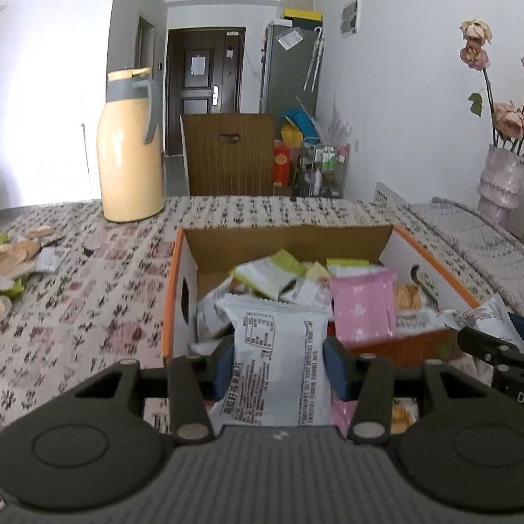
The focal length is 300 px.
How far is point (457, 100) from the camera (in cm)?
87.4
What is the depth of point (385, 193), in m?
1.513
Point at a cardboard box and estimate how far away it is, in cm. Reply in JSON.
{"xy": [203, 259], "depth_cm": 41.1}
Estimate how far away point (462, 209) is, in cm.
72.8
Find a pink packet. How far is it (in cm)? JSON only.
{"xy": [364, 301], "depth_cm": 29.4}
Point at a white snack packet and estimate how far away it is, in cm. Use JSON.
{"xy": [279, 384], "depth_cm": 12.9}
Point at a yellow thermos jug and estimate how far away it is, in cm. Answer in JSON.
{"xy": [129, 142], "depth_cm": 47.4}
